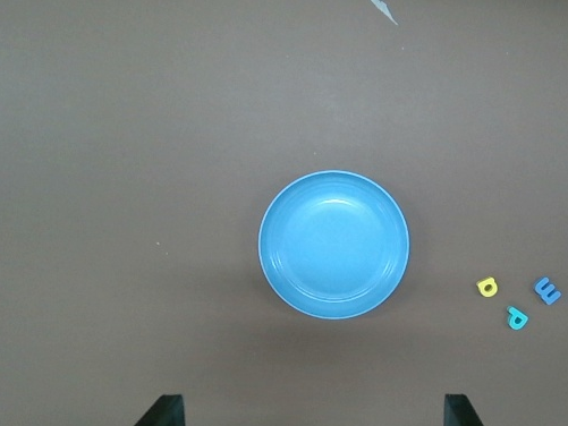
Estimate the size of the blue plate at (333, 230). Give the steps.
Physical span: about 19.7 cm
Edge pixels: (259, 245), (408, 245)
Span in pixels = 408 - 259 = 149 px
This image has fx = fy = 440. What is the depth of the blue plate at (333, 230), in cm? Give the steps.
Distance = focal length * physical span / span in pixels = 440 * 19.7 / 149 = 58.2 cm
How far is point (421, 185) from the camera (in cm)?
59.3
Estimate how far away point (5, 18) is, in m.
0.553
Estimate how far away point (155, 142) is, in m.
0.578
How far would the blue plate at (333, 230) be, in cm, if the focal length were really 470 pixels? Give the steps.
Distance = focal length * physical span / span in pixels = 470 * 19.7 / 149 = 62.1 cm
